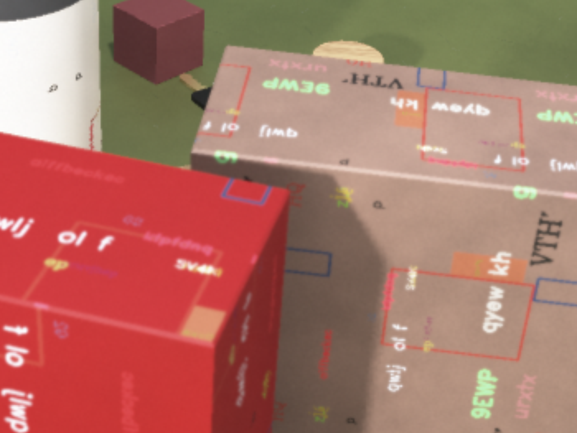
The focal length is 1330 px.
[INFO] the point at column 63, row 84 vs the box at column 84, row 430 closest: the box at column 84, row 430
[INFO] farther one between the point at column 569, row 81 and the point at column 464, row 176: the point at column 569, row 81
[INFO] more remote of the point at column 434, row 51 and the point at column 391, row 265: the point at column 434, row 51
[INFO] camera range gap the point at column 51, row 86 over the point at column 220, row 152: 19.4cm
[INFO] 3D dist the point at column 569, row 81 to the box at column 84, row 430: 59.8cm
